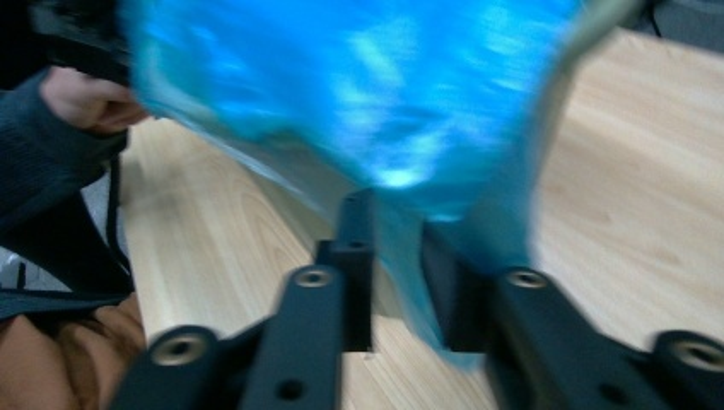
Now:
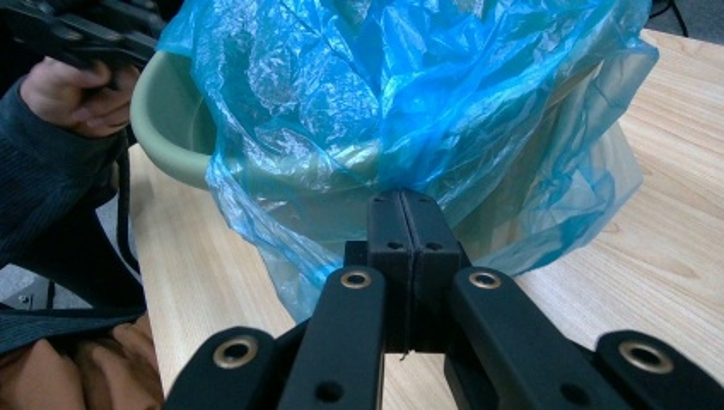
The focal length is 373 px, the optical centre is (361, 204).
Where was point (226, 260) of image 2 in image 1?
[218, 242]
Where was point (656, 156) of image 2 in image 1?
[644, 152]
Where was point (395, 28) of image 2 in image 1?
out of view
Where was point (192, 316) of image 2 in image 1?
[182, 296]
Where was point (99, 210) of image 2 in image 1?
[87, 190]
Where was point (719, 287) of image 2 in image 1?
[702, 273]
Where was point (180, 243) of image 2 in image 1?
[170, 224]
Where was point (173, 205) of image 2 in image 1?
[164, 188]
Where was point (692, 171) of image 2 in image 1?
[677, 167]
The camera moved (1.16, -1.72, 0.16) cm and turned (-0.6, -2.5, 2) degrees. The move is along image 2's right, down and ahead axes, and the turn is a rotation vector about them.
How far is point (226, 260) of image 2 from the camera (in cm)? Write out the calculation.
Match in image 1: (218, 242)
Lens distortion: small
Corrected for the turn = (218, 242) rotated by (0.6, 2.5, -2) degrees = (238, 242)
Shift in y = 242 - 260 = -18 px
Pixels from centre = 242 - 204 = 38 px
Depth = (focal length * move down - pixels from centre * move ahead) / shift = (373 * (-1.72) - 38 * 0.16) / (-18) = (-641.56 - 6.08) / (-18) = -647.64 / (-18) = 36.0 cm
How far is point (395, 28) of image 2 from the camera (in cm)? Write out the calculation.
Match in image 1: out of view, so can't triangulate
Depth ≈ 12.2 cm
